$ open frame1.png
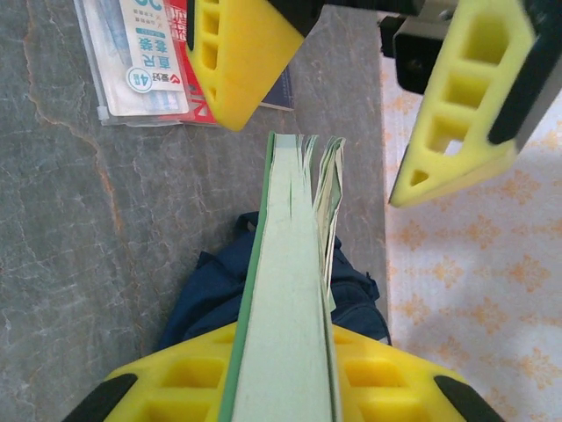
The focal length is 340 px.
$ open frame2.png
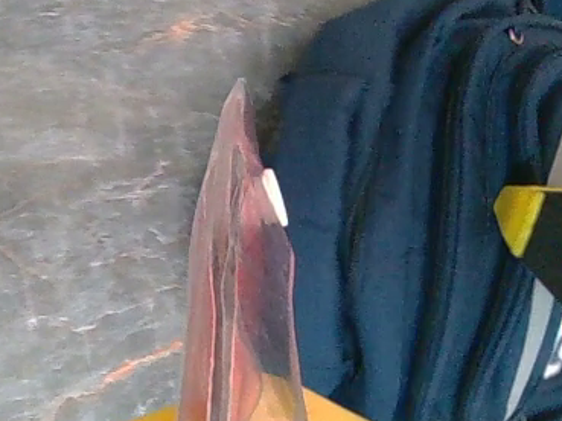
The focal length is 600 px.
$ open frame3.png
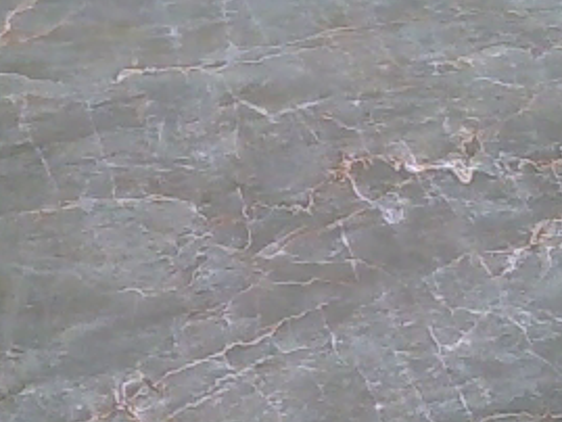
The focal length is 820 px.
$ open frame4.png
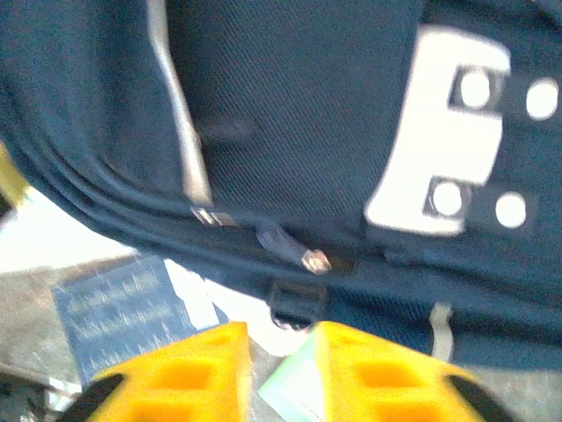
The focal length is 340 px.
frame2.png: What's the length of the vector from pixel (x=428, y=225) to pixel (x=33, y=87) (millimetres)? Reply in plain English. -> Pixel (x=428, y=225) and pixel (x=33, y=87) sit about 204 millimetres from each other.
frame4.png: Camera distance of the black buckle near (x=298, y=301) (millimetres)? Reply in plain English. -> Seen from the camera, the black buckle near (x=298, y=301) lies at a depth of 211 millimetres.
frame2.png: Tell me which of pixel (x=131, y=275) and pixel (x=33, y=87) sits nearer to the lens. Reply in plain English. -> Measured from the camera, the closer of pixel (x=131, y=275) and pixel (x=33, y=87) is pixel (x=33, y=87).
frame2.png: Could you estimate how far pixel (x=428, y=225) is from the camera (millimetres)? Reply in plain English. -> Measured from the camera, pixel (x=428, y=225) is 316 millimetres away.
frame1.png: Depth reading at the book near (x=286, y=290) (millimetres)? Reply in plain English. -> As far as I can tell, the book near (x=286, y=290) is 69 millimetres from the camera.
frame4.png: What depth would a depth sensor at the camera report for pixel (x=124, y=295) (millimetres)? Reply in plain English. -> The z-distance from the camera to pixel (x=124, y=295) is 327 millimetres.
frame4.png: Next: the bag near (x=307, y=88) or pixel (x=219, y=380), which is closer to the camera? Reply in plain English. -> Checking the bag near (x=307, y=88) against pixel (x=219, y=380), the one with less depth is pixel (x=219, y=380).
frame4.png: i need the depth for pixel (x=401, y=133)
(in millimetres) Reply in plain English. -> Looking through the camera, pixel (x=401, y=133) is about 189 millimetres away.
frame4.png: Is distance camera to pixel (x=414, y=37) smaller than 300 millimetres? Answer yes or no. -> Yes
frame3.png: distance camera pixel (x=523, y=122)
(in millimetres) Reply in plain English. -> Pixel (x=523, y=122) appears at a camera distance of 239 millimetres.
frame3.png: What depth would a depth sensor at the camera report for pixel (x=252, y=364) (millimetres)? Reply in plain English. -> The z-distance from the camera to pixel (x=252, y=364) is 187 millimetres.
